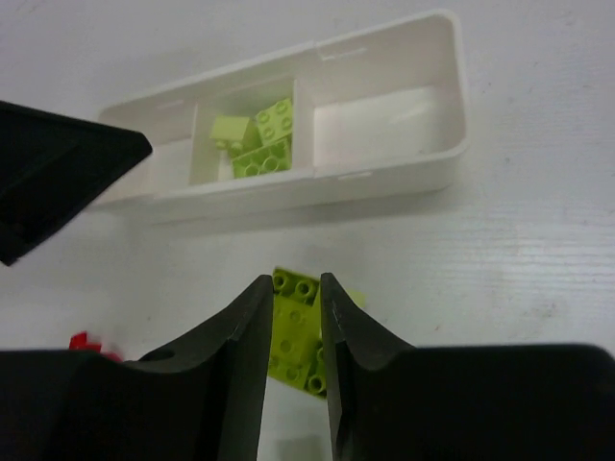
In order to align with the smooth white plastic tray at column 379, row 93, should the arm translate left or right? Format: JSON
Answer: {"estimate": "right"}
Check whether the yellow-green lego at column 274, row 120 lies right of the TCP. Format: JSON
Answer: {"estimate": false}
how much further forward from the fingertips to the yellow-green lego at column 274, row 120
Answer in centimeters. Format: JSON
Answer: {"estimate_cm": 17}
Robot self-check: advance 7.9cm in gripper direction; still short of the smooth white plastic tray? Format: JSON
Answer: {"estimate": true}
